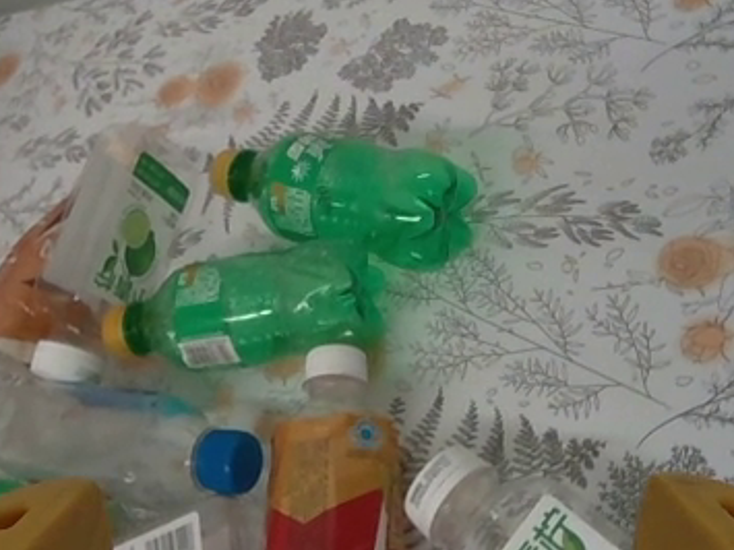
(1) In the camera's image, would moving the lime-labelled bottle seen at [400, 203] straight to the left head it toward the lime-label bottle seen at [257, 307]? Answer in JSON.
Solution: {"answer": "yes"}
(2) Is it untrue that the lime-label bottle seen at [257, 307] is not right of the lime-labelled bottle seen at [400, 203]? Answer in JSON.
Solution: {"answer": "no"}
